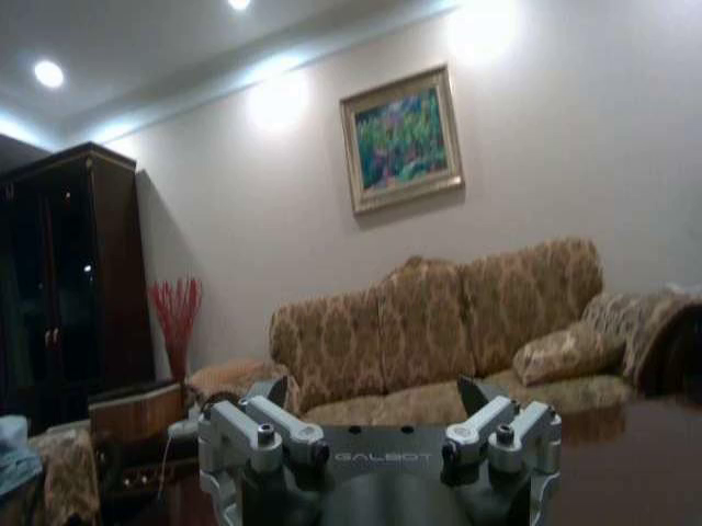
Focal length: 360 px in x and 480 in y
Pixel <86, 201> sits 2.61 meters from the camera.
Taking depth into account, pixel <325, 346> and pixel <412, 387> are 0.58 meters apart.
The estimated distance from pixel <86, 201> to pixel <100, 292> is 0.52 meters.
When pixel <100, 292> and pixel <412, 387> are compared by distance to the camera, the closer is pixel <412, 387>.
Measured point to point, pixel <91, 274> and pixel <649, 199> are 3.83 meters apart.
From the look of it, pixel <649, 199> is 2.24 meters from the camera.
